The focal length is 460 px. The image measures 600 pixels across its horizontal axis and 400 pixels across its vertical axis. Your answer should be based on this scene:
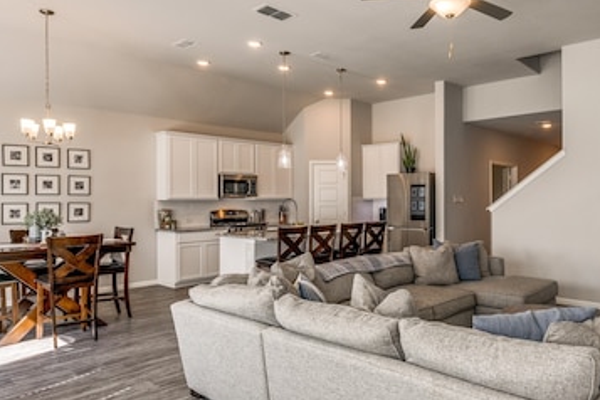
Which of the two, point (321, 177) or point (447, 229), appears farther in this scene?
point (321, 177)

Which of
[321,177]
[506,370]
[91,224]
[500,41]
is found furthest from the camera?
[321,177]

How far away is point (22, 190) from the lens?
21.1 ft

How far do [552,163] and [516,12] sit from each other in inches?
77.8

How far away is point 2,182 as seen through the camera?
6.32 m

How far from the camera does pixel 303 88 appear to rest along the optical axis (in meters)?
7.83

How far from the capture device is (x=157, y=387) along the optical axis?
11.3ft

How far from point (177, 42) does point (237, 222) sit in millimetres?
3418

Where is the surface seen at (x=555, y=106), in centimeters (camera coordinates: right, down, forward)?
(364, -132, 605)

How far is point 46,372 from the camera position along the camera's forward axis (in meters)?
3.89

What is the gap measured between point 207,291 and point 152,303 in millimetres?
3464

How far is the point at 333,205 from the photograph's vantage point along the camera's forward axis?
28.4 feet

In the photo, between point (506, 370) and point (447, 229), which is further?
point (447, 229)

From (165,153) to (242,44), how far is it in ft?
8.09

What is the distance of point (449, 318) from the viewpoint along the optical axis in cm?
375

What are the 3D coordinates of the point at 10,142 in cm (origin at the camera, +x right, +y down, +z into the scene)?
(-356, -72, 637)

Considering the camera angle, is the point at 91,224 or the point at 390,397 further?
the point at 91,224

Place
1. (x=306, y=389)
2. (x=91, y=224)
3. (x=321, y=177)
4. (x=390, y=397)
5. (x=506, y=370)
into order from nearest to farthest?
1. (x=506, y=370)
2. (x=390, y=397)
3. (x=306, y=389)
4. (x=91, y=224)
5. (x=321, y=177)

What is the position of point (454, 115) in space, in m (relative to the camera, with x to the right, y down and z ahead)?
(2.52, -1.36, 7.09)

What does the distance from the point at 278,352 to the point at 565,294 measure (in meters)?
4.43

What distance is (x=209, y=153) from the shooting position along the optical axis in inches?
306

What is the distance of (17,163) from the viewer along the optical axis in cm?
641

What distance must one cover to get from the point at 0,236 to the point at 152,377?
12.6ft
